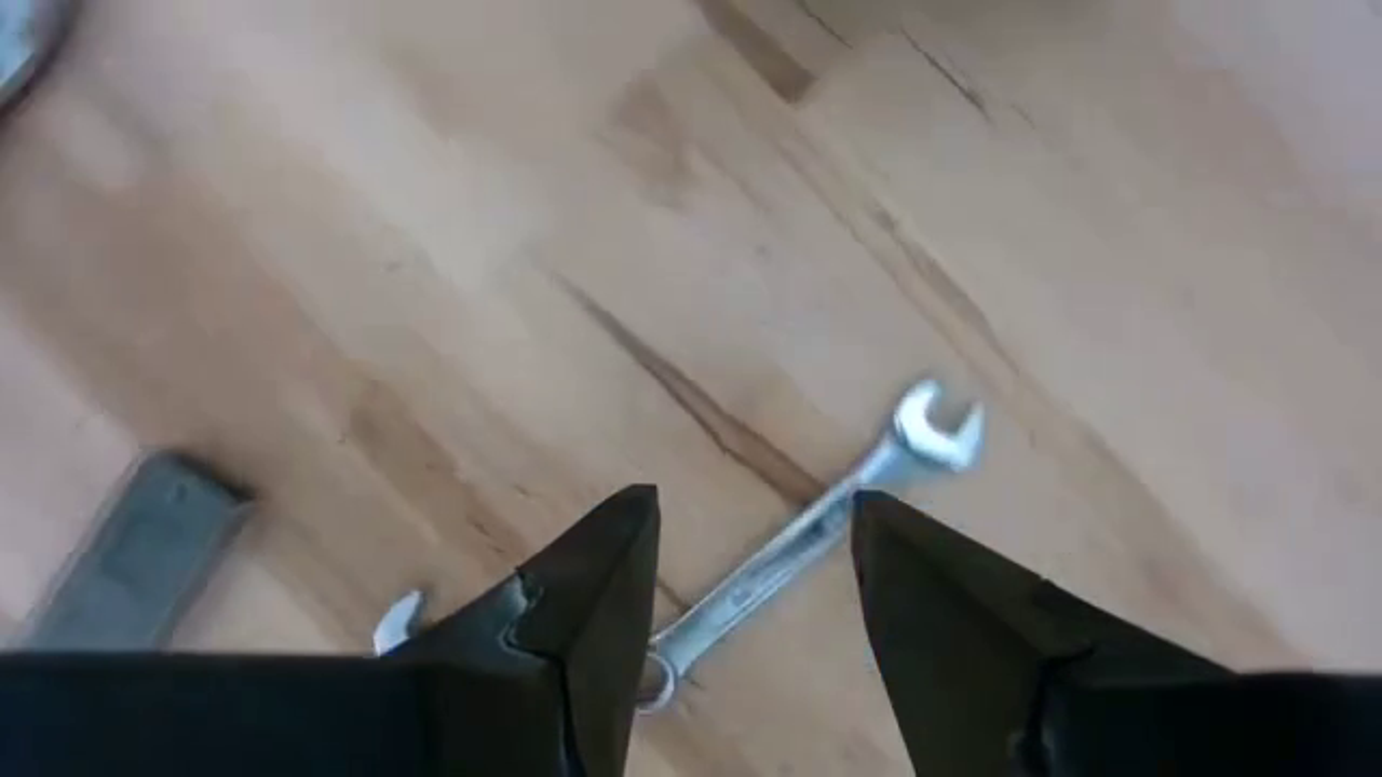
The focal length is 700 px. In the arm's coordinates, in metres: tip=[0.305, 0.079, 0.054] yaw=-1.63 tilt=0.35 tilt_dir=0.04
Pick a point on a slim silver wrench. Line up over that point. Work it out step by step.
Slim silver wrench: at (918, 450)
Where the gripper would land: (745, 465)
Gap right in the picture ≈ 0.044 m
Gap up in the picture ≈ 0.004 m
Picture right, in the arm's axes = (cos(yaw), sin(yaw)) = (cos(-1.63), sin(-1.63)) = (-0.059, -0.998)
Picture up, in the arm's axes = (-sin(yaw), cos(yaw)) = (0.998, -0.059)
Move = gap right × picture right + gap up × picture up = 0.044 × (-0.059, -0.998) + 0.004 × (0.998, -0.059) = (0.001, -0.044) m
Target = tip + move = (0.305, 0.079) + (0.001, -0.044) = (0.306, 0.035) m
Distance to move = √(0.001² + (-0.044)²) = 0.044 m
Lined up already (within 0.02 m)? 0.044 ≥ 0.02, so no
